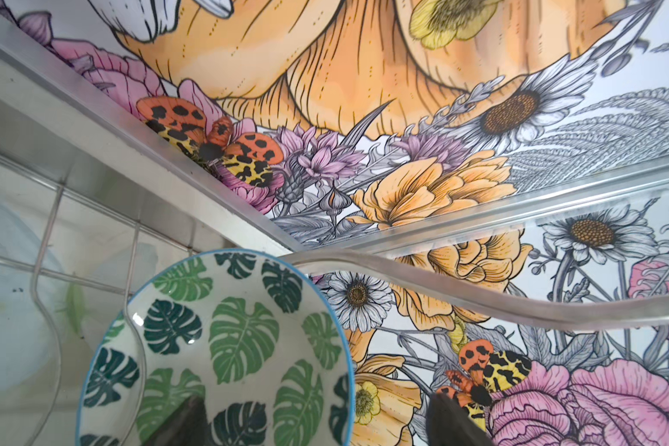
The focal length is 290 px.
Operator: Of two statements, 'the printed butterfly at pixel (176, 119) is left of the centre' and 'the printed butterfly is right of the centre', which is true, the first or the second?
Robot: the first
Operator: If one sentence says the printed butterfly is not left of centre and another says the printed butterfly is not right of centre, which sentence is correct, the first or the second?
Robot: the second
